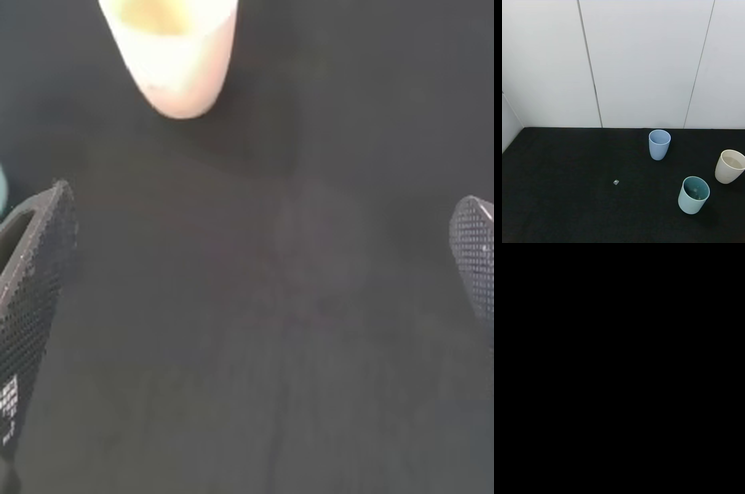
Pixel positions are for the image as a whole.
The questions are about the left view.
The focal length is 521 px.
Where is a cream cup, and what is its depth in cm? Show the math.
Pixel: (171, 41)
Edge pixels: (111, 29), (234, 29)
Apparent size = 234 − 111 = 123 px
Real size ≈ 6.8 cm
Distance = focal length × real size ÷ apparent size = 521 × 6.8 ÷ 123 = 28.8 cm
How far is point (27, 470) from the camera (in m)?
0.302
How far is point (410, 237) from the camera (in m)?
0.346
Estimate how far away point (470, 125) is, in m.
0.372
